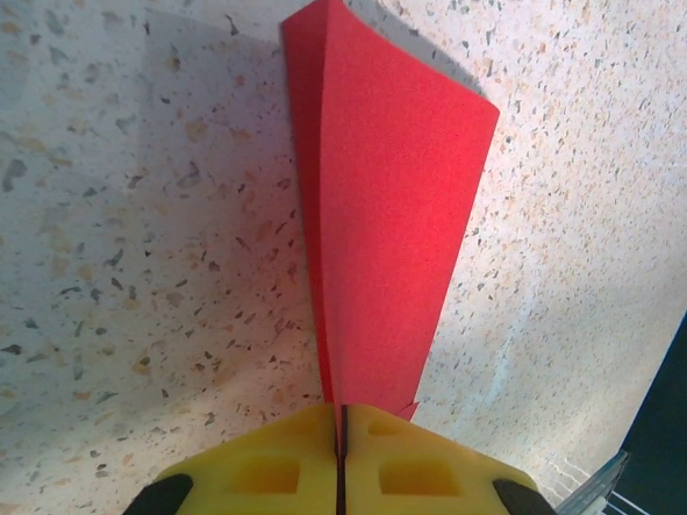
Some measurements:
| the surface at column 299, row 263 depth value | 0.109 m |
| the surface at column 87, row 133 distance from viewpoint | 0.070 m |
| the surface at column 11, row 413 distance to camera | 0.077 m |
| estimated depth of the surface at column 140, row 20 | 0.070 m |
